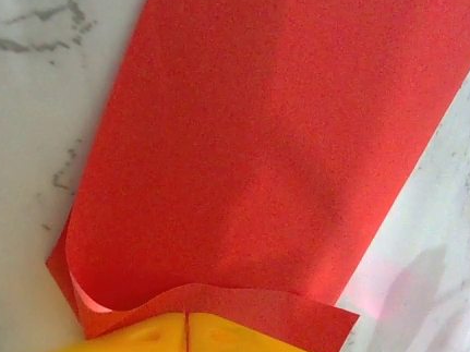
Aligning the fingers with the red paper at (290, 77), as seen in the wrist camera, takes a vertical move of 2.1in up.
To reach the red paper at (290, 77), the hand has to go right.
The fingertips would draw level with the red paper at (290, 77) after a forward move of 0.5in.
